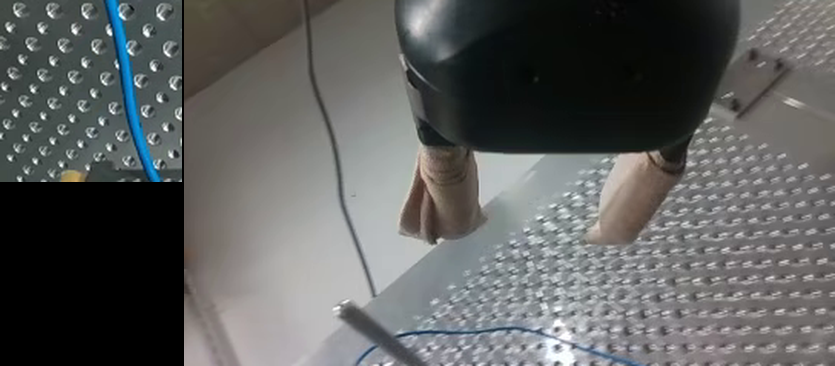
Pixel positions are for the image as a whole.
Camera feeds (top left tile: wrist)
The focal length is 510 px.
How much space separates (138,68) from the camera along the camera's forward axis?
264mm

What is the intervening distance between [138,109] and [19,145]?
4.09 inches

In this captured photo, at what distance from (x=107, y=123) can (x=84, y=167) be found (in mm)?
46

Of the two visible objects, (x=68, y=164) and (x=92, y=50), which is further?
(x=68, y=164)

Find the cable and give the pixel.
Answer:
[121,41]

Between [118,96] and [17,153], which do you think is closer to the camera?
[118,96]

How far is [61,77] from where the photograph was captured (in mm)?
291

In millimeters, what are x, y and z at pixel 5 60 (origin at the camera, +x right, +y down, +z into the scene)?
(-47, -17, 302)

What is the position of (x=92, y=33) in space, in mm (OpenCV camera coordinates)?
(1, -29, 264)

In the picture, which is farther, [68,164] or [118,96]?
[68,164]

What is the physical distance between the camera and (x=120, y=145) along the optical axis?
0.304 m

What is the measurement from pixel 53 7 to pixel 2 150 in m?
0.127

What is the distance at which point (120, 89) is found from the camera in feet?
0.909

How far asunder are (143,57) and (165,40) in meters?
0.017

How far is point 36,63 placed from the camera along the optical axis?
0.293m

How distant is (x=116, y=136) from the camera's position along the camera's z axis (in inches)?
11.86

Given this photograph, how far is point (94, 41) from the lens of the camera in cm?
26.8

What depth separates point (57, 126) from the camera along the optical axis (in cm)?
31.8
